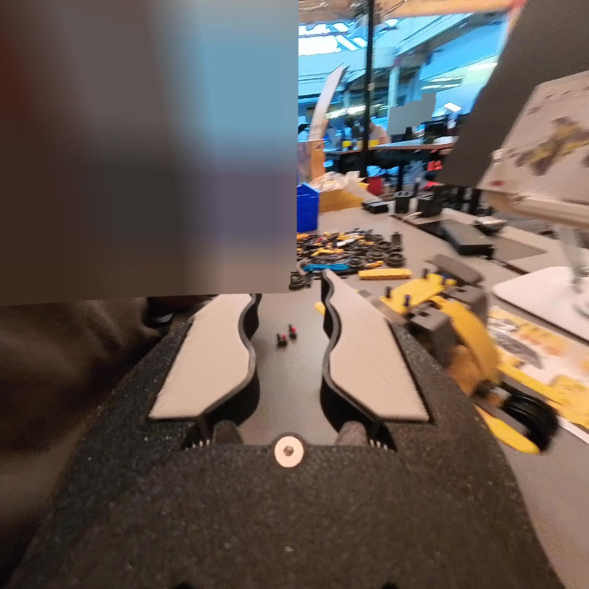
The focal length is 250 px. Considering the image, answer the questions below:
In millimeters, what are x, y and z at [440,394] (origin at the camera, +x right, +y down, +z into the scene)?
(40, 28, 68)

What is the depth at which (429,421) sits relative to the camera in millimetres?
62

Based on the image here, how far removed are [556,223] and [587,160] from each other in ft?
0.21

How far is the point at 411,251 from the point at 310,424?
1.428ft

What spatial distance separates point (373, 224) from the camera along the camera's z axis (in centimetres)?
70.9

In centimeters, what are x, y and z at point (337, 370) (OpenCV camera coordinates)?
(1.3, 2.3, 7.5)

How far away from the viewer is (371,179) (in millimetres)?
3369

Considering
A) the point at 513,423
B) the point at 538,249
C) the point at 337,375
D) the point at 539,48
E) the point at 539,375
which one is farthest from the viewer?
the point at 538,249

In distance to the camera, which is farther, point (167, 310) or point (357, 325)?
point (167, 310)

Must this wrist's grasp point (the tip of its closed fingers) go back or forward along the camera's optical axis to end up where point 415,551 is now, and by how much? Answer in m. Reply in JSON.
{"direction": "back", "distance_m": 0.113}

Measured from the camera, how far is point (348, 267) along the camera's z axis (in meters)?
0.48

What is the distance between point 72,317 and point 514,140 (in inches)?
21.85

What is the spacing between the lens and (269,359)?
1.037 feet

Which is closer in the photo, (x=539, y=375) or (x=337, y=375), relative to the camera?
(x=337, y=375)

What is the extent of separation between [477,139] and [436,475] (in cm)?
49.7

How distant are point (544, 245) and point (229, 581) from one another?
69.2cm

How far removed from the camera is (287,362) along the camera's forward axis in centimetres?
30.8

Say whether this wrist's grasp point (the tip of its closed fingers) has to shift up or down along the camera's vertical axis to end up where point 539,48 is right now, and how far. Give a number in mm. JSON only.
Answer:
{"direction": "up", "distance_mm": 300}

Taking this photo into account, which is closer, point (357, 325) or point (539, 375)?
point (357, 325)

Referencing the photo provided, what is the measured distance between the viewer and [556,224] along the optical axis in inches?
12.18

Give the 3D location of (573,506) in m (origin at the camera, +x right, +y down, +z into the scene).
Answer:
(0.192, 0.146, 0.170)

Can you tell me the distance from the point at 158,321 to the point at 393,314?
1.246 ft

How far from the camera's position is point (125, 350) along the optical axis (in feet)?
1.04

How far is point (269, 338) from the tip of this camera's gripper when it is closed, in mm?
214

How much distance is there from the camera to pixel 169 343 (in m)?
0.08

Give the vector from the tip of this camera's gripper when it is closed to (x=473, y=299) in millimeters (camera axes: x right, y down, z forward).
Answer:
(131, 18, 29)

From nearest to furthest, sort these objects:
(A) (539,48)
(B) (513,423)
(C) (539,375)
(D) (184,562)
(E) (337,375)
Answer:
1. (D) (184,562)
2. (E) (337,375)
3. (B) (513,423)
4. (C) (539,375)
5. (A) (539,48)
